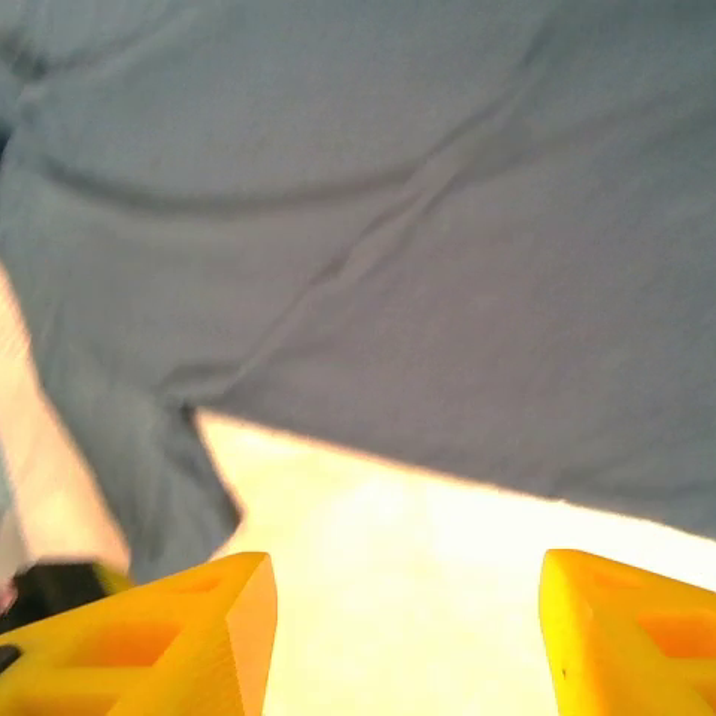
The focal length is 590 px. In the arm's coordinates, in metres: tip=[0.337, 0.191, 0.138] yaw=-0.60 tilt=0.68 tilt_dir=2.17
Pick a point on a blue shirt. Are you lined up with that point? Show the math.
Blue shirt: at (448, 254)
Going straight down, the gripper lands at: (639, 394)
Gap right in the picture ≈ -0.072 m
Gap up in the picture ≈ 0.044 m
Picture right, in the arm's axes = (cos(yaw), sin(yaw)) = (cos(-0.60), sin(-0.60)) = (0.825, -0.565)
Picture up, in the arm's axes = (-sin(yaw), cos(yaw)) = (0.565, 0.825)
Move = gap right × picture right + gap up × picture up = -0.072 × (0.825, -0.565) + 0.044 × (0.565, 0.825) = (-0.035, 0.077) m
New position = tip + move = (0.337, 0.191) + (-0.035, 0.077) = (0.302, 0.268) m
Distance to move = √((-0.035)² + 0.077²) = 0.085 m
Lined up (within 0.02 m)? 0.085 ≥ 0.02, so no
